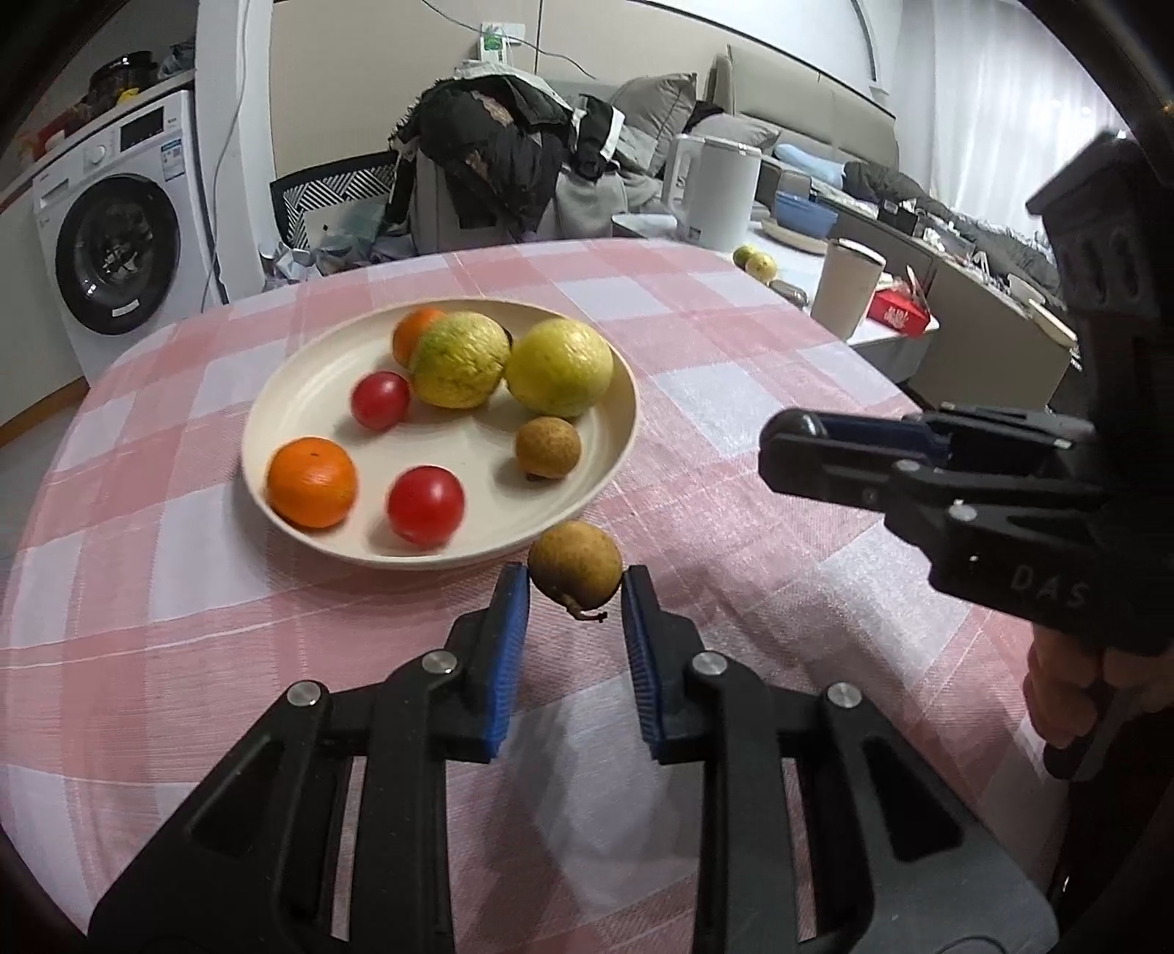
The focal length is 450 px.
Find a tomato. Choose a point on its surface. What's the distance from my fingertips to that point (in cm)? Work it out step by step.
Where the fingertips would meet: at (574, 580), depth ≈ 13.1 cm
Tomato: at (425, 498), depth ≈ 18.8 cm
Ahead = object depth - fingertip depth = 18.8 - 13.1 = 5.7 cm
Right of the fingertips ≈ -6.4 cm
Down from the fingertips ≈ -1.9 cm
Total distance = sqrt(ahead^2 + right^2 + down^2) = sqrt(5.7^2 + (-6.4)^2 + (-1.9)^2) = 8.8 cm
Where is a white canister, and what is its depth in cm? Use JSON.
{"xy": [853, 269], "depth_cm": 57.5}
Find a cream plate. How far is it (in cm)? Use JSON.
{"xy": [303, 398], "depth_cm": 26.0}
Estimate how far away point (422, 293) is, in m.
0.408
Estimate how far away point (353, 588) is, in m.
0.187
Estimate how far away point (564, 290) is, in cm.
43.2
